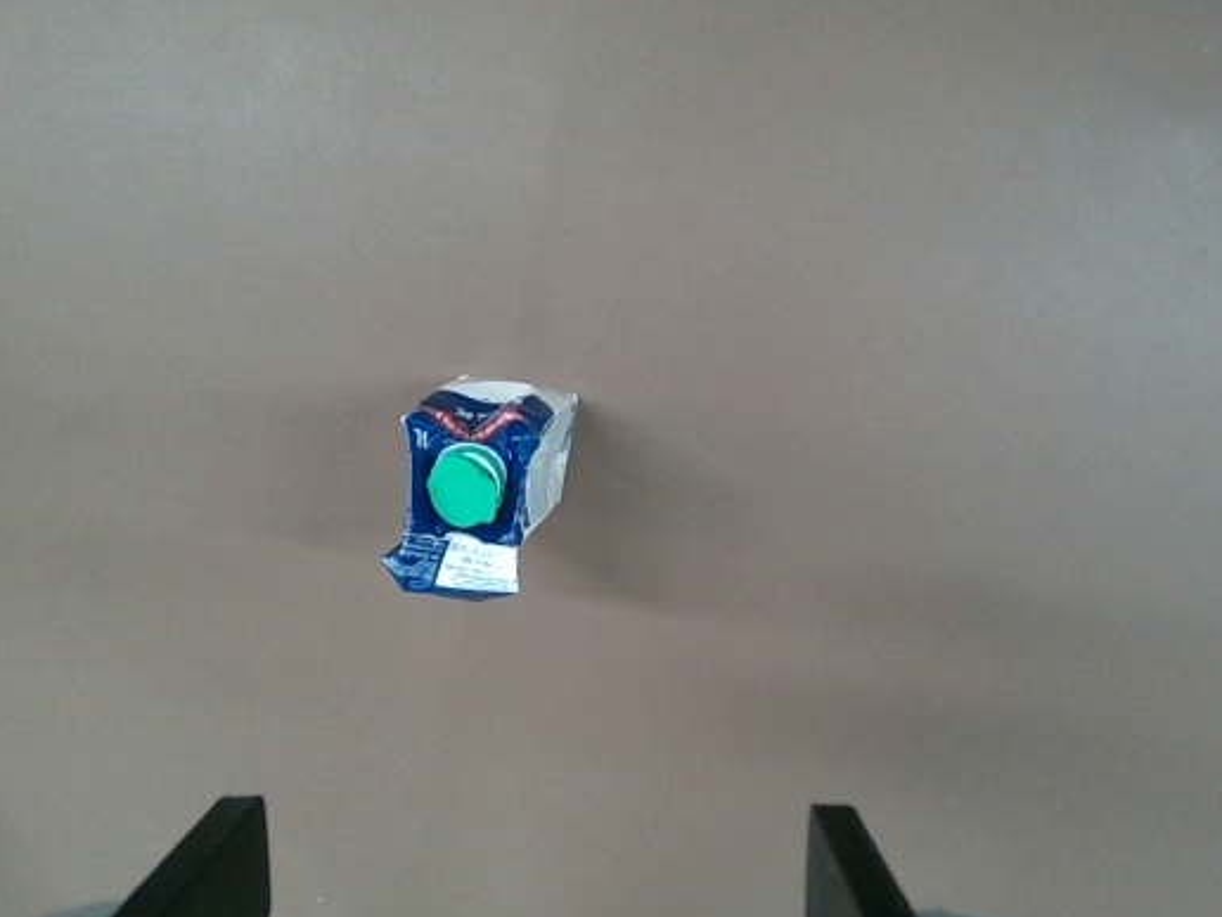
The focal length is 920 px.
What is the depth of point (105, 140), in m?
0.551
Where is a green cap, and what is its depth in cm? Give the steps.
Position in the image: (467, 482)
Endpoints: (466, 444), (466, 527)
Apparent size = 527 - 444 = 83 px
True size ~ 3.4 cm
Depth = focal length * true size / apparent size = 920 * 3.4 / 83 = 37.7 cm
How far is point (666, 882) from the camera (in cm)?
65.0
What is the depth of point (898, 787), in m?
0.627
